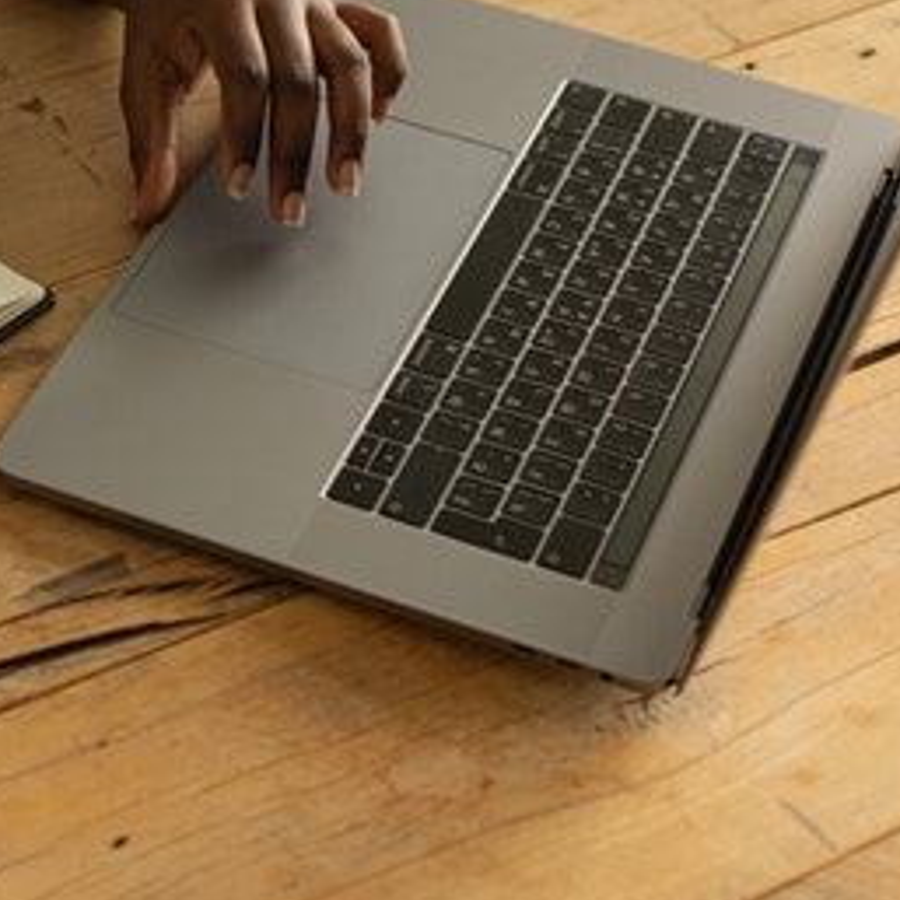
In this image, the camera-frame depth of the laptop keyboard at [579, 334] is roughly 1.31 m.
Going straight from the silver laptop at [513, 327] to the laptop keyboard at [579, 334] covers 0.02 m.
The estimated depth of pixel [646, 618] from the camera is 1.21 m.
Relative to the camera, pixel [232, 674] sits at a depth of 1.20 m.
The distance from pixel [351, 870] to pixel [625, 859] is 0.08 m.
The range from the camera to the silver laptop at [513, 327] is 1.31 m.
